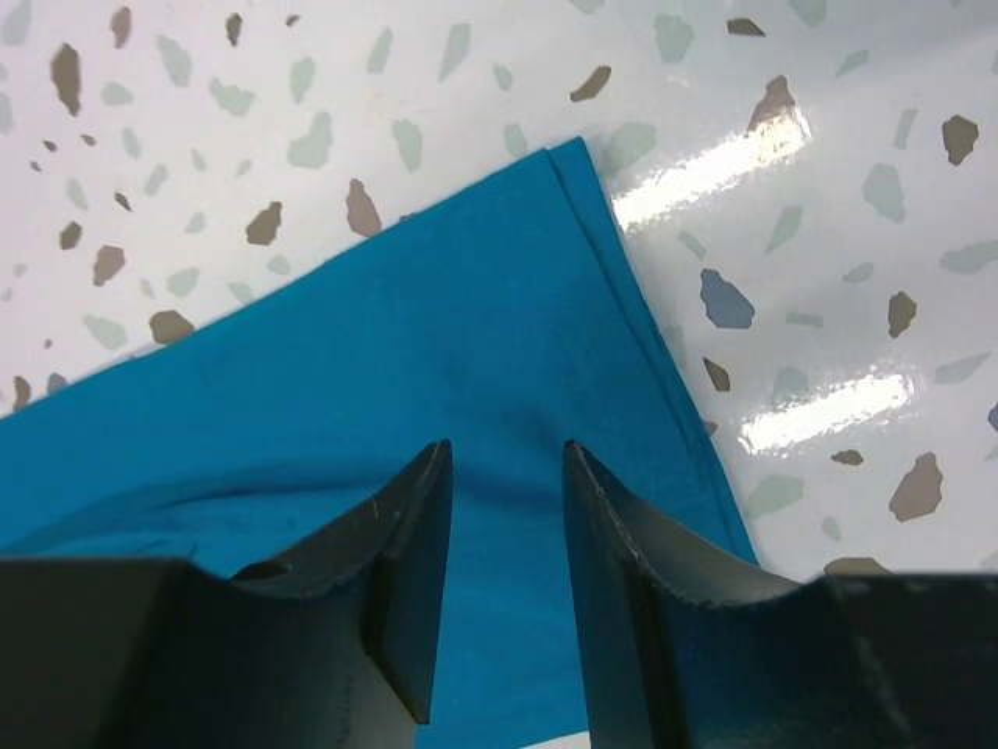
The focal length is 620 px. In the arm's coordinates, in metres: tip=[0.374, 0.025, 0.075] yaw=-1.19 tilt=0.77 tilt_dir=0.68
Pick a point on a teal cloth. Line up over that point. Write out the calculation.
Teal cloth: at (490, 326)
Going straight down, the gripper lands at: (557, 412)
Offset right in the picture ≈ -0.023 m
Offset up in the picture ≈ 0.028 m
Picture right, in the arm's axes = (cos(yaw), sin(yaw)) = (cos(-1.19), sin(-1.19)) = (0.372, -0.928)
Picture up, in the arm's axes = (-sin(yaw), cos(yaw)) = (0.928, 0.372)
Move = offset right × picture right + offset up × picture up = -0.023 × (0.372, -0.928) + 0.028 × (0.928, 0.372) = (0.017, 0.032) m
New position = tip + move = (0.374, 0.025) + (0.017, 0.032) = (0.391, 0.057) m
Distance to move = √(0.017² + 0.032²) = 0.036 m
Lined up before the move (within 0.02 m)? 0.036 ≥ 0.02, so no
